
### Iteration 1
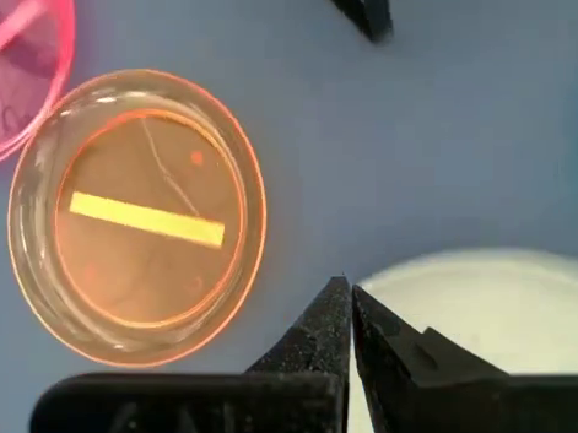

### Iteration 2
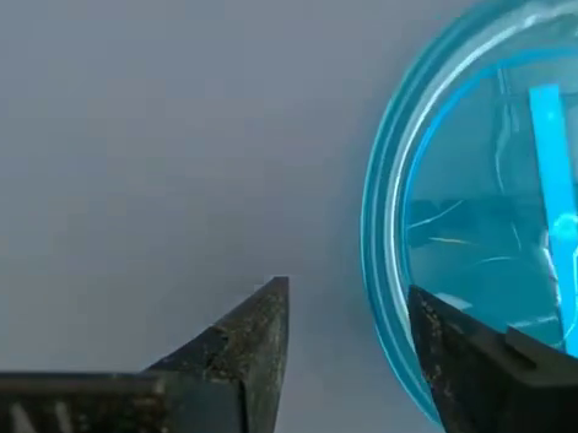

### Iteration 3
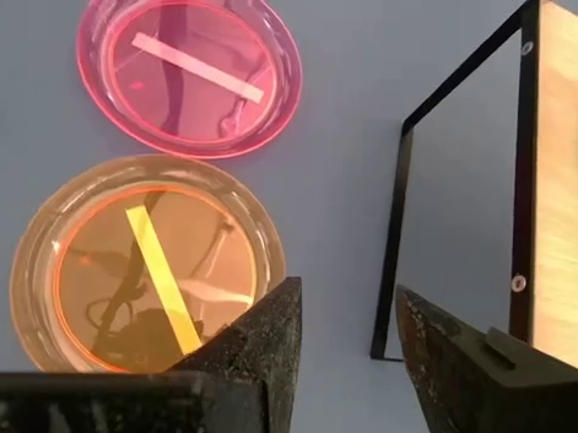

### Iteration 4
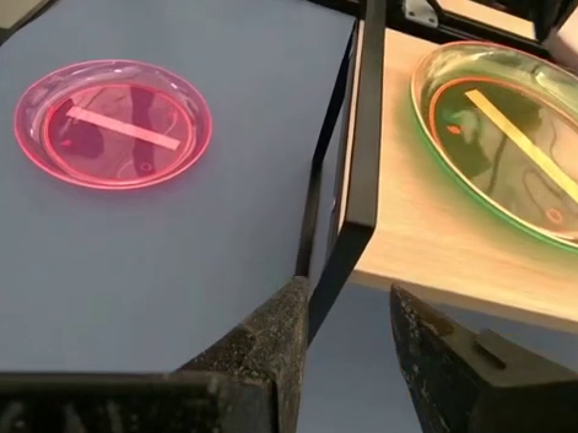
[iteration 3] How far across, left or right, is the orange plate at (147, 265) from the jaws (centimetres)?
Approximately 11.0 centimeters left.
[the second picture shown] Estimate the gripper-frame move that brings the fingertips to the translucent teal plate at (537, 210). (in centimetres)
It's 6.3 centimeters right, 1.5 centimeters up and 2.4 centimeters forward.
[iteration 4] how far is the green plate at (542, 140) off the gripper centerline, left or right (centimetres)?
Around 13.3 centimeters right.
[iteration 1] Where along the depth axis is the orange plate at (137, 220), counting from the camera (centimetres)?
About 22.1 centimeters from the camera.
